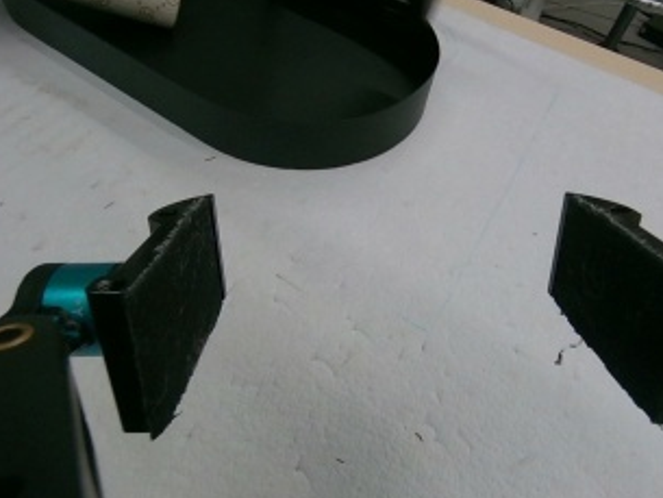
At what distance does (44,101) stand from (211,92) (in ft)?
0.280

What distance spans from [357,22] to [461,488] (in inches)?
10.93

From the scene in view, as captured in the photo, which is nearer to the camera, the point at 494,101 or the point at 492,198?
the point at 492,198

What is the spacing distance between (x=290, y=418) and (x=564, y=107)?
25.2cm

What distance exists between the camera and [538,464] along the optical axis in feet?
0.517

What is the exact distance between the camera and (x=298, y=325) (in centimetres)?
18.3

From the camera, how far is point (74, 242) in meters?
0.198

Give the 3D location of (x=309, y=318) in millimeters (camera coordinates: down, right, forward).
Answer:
(27, -8, 185)

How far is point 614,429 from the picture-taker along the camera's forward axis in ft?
0.548

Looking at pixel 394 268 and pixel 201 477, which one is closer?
pixel 201 477

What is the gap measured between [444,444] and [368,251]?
0.085 metres

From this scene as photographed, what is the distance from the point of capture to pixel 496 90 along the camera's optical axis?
29.4cm

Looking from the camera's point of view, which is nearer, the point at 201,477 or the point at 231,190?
the point at 201,477

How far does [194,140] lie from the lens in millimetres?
242

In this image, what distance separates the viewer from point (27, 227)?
20.1 centimetres

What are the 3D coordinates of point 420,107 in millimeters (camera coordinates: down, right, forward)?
(-74, 47, 247)

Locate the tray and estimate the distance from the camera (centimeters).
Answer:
(292,77), 27.9 centimeters

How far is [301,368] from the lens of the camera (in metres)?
0.172
